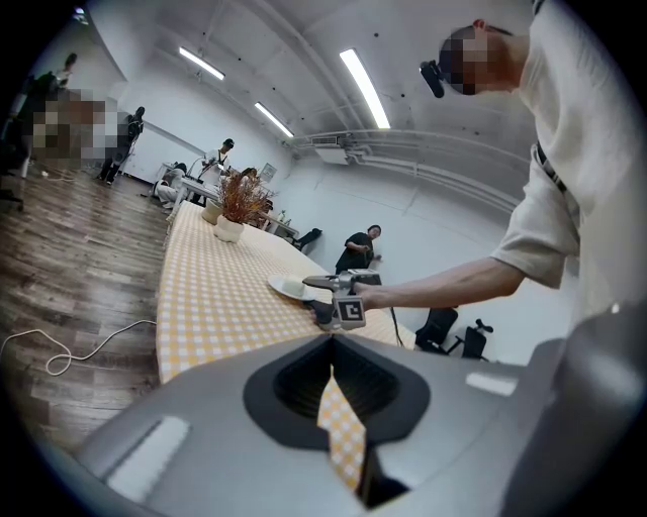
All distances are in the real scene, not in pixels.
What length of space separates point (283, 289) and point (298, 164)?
18.001 ft

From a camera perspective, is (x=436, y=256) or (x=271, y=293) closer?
(x=271, y=293)

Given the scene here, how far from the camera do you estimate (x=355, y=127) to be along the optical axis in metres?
2.647

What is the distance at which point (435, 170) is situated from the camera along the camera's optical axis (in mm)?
1841

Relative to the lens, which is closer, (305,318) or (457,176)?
(305,318)

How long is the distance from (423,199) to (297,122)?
360.9 centimetres

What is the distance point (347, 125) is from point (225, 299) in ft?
12.274

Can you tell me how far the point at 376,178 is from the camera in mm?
3031

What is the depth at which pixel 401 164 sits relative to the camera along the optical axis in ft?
7.165

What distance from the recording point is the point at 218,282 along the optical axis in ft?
0.927

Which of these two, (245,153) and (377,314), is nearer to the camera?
(377,314)

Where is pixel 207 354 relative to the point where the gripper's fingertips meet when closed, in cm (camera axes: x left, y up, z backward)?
(15.1, -6.4, -2.7)

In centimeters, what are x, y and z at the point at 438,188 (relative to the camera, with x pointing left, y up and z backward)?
(-205.7, 129.1, -229.7)

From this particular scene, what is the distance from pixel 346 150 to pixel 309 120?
52.18 inches

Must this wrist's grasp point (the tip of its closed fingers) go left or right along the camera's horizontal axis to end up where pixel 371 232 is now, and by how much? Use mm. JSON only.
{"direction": "right", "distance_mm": 680}

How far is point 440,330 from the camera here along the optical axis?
1730 millimetres

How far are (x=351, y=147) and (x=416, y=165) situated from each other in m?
1.557

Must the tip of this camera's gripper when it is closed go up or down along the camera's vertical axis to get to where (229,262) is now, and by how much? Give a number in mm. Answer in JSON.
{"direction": "up", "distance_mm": 42}

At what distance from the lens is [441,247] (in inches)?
83.34

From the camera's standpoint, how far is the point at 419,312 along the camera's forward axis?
2.096 m

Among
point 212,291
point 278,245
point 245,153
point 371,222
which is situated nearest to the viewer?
point 212,291

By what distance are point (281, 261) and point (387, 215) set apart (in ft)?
8.480

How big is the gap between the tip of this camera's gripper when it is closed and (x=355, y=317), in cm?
19.5

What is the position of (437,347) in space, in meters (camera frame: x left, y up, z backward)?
(-1.511, -1.236, -1.633)

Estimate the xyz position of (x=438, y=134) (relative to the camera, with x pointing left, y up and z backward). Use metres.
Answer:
(-1.498, 1.663, -1.429)

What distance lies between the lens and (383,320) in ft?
1.992

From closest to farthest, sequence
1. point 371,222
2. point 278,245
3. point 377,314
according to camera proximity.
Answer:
point 377,314, point 278,245, point 371,222
